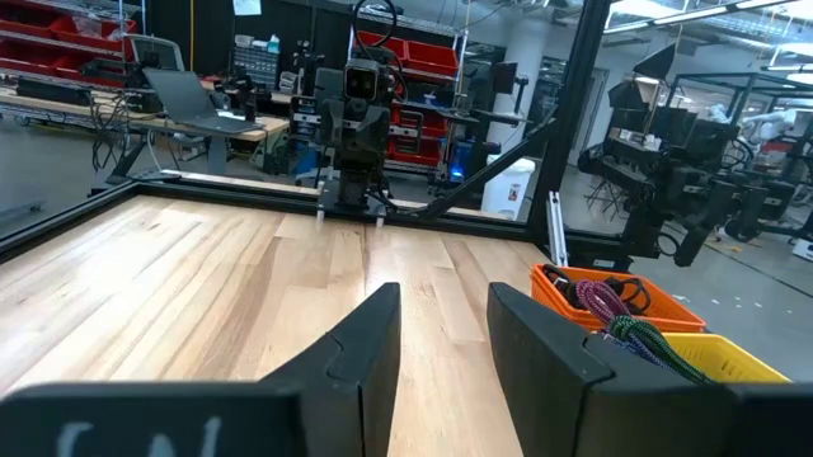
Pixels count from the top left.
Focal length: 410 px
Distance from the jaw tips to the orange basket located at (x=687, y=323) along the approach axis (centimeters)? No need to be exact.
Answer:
26
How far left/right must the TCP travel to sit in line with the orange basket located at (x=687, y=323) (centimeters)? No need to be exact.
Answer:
right by 27
